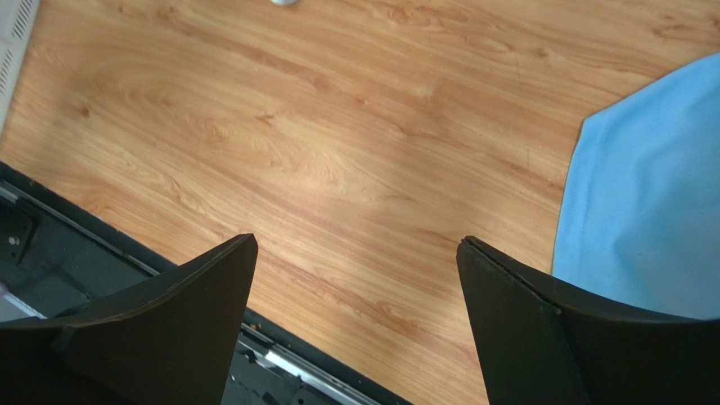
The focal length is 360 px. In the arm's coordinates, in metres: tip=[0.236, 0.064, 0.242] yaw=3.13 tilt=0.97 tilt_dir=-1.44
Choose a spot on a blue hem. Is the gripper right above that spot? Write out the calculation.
Blue hem: pixel (650, 194)
Going straight down, the gripper lands at: (401, 233)
Offset right in the image ≈ 0.225 m
Offset up in the image ≈ 0.034 m
Image right, in the arm's axes = (cos(yaw), sin(yaw)) = (cos(3.13), sin(3.13)) = (-1.000, 0.012)
Image up, in the arm's axes = (-sin(yaw), cos(yaw)) = (-0.012, -1.000)
Move = offset right × image right + offset up × image up = 0.225 × (-1.000, 0.012) + 0.034 × (-0.012, -1.000) = (-0.225, -0.031) m
New position = tip + move = (0.236, 0.064) + (-0.225, -0.031) = (0.011, 0.033) m
Distance to move = √((-0.225)² + (-0.031)²) = 0.227 m
Lined up (within 0.02 m)? 0.227 ≥ 0.02, so no
